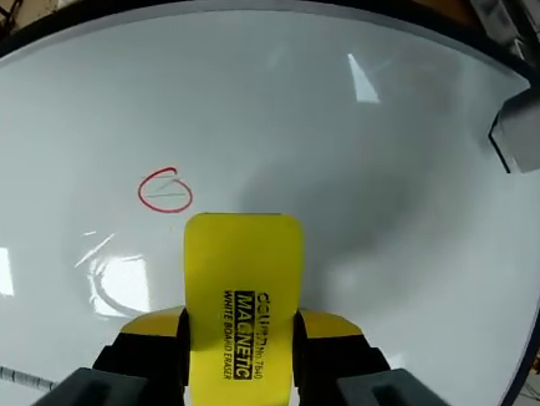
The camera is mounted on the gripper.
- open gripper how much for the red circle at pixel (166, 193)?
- 3.1 centimetres
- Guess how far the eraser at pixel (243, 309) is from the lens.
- 9.2 centimetres
